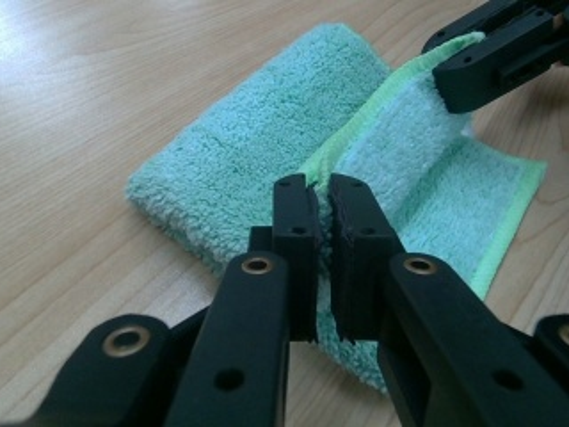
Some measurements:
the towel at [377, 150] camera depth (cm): 11.9
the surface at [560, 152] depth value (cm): 18.9
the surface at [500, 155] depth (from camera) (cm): 18.0
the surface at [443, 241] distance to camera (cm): 15.1
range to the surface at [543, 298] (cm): 14.5
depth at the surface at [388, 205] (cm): 12.7
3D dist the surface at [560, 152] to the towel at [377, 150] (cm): 13.0
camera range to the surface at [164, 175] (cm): 14.2
